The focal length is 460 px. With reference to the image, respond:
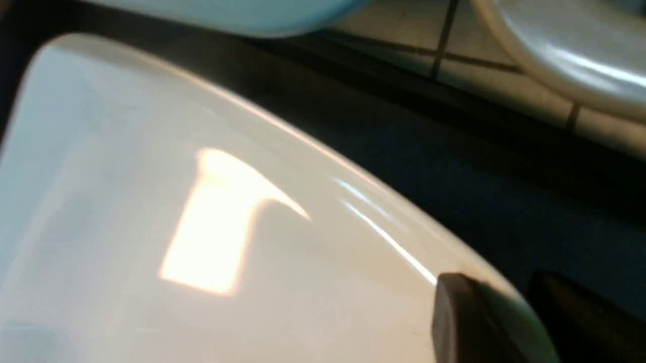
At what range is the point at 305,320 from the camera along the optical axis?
170 millimetres

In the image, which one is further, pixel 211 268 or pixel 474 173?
pixel 211 268

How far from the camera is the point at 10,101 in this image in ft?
0.66

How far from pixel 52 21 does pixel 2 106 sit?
0.04m

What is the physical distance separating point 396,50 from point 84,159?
14.1 cm

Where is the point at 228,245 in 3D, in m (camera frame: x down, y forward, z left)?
(0.022, 0.181, 0.041)

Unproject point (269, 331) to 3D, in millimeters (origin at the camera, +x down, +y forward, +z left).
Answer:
(54, 175, 24)

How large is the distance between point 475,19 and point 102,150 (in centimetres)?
15.7

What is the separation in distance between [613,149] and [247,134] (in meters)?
0.12

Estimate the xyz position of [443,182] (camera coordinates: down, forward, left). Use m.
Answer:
(-0.003, 0.159, -0.038)

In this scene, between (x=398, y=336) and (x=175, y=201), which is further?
(x=175, y=201)

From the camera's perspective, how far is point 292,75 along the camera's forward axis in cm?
17.1

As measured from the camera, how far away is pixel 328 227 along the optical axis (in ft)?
0.54

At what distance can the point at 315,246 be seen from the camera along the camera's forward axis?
6.62 inches

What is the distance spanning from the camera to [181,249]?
0.617ft

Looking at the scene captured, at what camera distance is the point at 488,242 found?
0.512ft

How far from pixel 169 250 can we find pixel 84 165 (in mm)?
55

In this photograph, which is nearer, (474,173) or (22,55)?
(474,173)

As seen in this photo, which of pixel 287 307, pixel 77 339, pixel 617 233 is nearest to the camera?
pixel 617 233

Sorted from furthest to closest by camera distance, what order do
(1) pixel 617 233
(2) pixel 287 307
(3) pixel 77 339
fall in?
1. (3) pixel 77 339
2. (2) pixel 287 307
3. (1) pixel 617 233

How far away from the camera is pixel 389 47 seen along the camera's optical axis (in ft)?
0.52

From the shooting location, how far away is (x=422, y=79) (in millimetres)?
155
